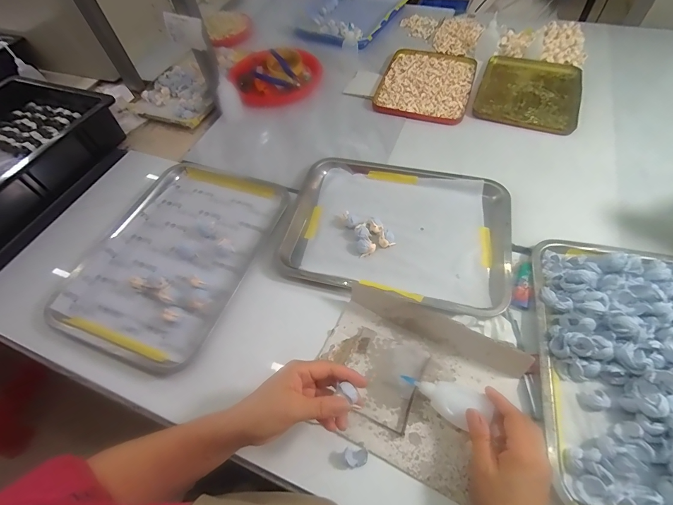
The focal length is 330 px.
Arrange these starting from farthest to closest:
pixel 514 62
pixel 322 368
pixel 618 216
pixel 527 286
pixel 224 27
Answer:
pixel 224 27 → pixel 514 62 → pixel 618 216 → pixel 527 286 → pixel 322 368

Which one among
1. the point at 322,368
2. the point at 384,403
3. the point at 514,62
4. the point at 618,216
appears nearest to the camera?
the point at 322,368

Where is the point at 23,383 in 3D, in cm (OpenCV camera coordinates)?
(-117.8, 49.5, 125.3)

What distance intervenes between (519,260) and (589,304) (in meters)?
0.11

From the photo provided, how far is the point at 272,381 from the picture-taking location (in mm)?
343

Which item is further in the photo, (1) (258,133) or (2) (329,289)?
(1) (258,133)

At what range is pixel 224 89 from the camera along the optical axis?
28.98 inches

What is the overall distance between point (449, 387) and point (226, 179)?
1.731ft

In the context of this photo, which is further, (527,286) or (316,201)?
(316,201)

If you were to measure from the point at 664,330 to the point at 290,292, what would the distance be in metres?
0.48

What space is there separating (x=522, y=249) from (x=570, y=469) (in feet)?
0.97

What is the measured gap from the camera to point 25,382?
4.117 ft

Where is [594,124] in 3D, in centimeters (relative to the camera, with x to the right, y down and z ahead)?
(51.7, -25.5, 66.5)

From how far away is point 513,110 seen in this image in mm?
715

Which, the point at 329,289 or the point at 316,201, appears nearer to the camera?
the point at 329,289

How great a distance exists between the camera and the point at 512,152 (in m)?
0.63

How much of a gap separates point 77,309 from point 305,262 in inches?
13.85

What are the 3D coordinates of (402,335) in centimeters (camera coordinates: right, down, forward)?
(9.1, 11.4, 45.5)

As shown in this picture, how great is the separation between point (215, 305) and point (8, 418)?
4.464 feet

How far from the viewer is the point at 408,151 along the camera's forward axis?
659 millimetres

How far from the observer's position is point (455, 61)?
32.48 inches

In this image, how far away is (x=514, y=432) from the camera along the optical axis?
0.34 m

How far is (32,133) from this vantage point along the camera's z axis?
2.303ft
